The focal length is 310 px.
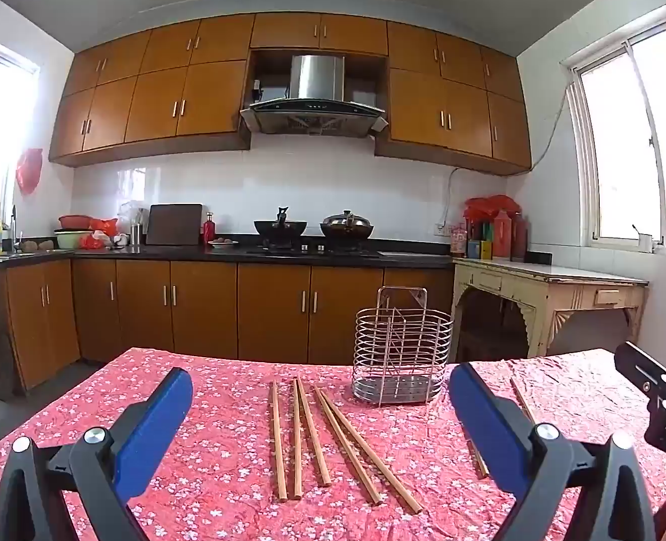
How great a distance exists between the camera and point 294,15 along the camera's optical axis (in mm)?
1558

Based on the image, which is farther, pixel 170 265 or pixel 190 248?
pixel 190 248

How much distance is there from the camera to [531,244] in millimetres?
1886

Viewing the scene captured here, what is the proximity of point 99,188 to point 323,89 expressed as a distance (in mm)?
1873

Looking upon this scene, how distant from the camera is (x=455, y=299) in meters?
1.549

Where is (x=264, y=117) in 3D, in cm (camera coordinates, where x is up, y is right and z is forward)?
(93.0, -40.5, 169.2)

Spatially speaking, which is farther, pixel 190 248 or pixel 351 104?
pixel 190 248

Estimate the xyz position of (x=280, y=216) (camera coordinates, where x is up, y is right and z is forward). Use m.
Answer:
(0.305, -0.298, 1.723)

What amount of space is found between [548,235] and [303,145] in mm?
1788

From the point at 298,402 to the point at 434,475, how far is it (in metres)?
0.220

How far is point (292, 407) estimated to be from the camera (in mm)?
408

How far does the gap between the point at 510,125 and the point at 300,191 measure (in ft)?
5.234

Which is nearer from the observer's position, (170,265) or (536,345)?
(536,345)

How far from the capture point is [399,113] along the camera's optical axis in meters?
1.695

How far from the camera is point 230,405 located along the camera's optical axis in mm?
391

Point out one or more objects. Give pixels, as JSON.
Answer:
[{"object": "empty wire utensil holder", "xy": [400, 355]}]

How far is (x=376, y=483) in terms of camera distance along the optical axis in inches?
10.14

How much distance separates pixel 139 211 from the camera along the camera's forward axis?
191.2cm
